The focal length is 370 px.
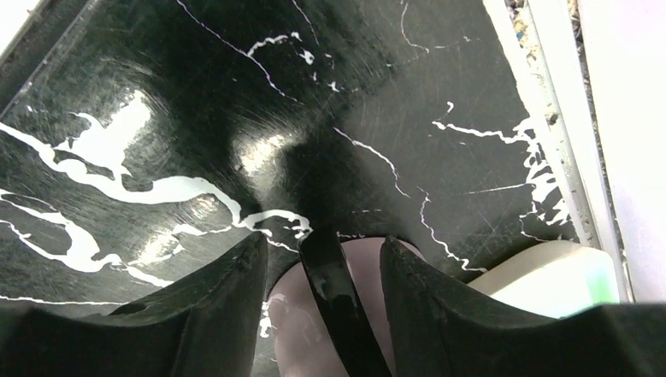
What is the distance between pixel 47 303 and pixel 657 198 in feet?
1.08

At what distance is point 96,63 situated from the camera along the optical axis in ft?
0.32

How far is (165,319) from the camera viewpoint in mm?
63

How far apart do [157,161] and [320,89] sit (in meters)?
0.06

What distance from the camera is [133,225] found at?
13.3 centimetres

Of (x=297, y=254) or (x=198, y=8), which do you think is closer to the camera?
(x=198, y=8)

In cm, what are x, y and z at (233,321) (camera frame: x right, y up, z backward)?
(-2.5, -3.4, -9.3)

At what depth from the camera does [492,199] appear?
182mm

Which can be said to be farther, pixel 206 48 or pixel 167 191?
pixel 167 191

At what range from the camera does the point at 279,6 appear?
10.0 centimetres

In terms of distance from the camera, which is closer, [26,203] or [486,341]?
[486,341]

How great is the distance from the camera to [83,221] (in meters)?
0.13

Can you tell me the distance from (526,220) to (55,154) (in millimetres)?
214

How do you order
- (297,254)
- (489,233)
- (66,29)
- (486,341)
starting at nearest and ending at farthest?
(486,341), (66,29), (297,254), (489,233)

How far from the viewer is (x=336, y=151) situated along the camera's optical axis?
0.449 feet

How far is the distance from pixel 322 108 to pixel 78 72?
7.0 centimetres

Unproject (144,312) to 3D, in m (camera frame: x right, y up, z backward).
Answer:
(-0.036, -0.024, -0.069)

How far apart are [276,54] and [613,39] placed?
5.84 inches

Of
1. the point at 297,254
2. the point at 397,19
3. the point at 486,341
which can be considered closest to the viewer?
the point at 486,341

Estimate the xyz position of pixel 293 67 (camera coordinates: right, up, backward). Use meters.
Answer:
(-0.012, 0.036, -0.112)

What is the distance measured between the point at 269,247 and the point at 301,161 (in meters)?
0.05

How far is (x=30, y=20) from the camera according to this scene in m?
0.09

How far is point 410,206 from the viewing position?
16.9 cm
